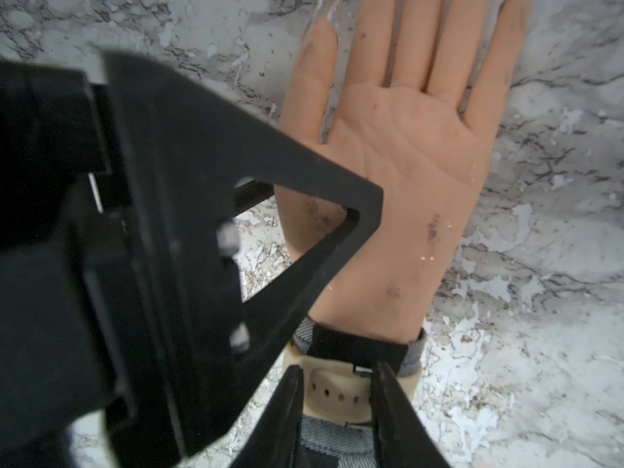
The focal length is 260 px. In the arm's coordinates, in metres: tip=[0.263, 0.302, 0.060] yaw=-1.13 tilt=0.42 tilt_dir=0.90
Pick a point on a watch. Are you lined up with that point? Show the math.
Watch: pixel (330, 407)
Where the gripper would land: (349, 319)
Error right in the picture ≈ 0.000 m
Error up in the picture ≈ -0.010 m
Picture right, in the arm's axes = (cos(yaw), sin(yaw)) = (cos(-1.13), sin(-1.13)) = (0.427, -0.904)
Picture up, in the arm's axes = (-sin(yaw), cos(yaw)) = (0.904, 0.427)
Move = error right · picture right + error up · picture up = 0.000 · (0.427, -0.904) + (-0.010) · (0.904, 0.427) = (-0.009, -0.004) m
Goal = tip + move = (0.263, 0.302) + (-0.009, -0.004) = (0.254, 0.298) m
Length of the move = √((-0.009)² + (-0.004)²) = 0.010 m
Lined up (within 0.02 m)? 0.010 < 0.02, so yes
